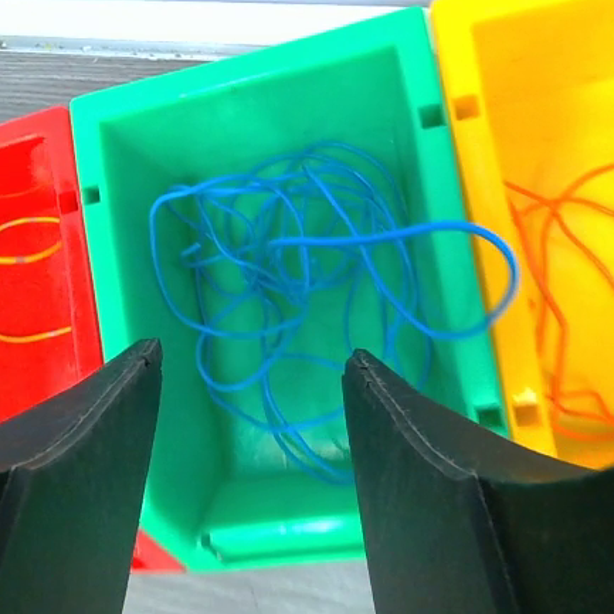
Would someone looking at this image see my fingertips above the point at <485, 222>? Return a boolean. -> False
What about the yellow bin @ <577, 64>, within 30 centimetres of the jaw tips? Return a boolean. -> True
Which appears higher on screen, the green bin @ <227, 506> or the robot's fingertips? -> The robot's fingertips
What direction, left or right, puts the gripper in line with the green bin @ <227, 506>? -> left
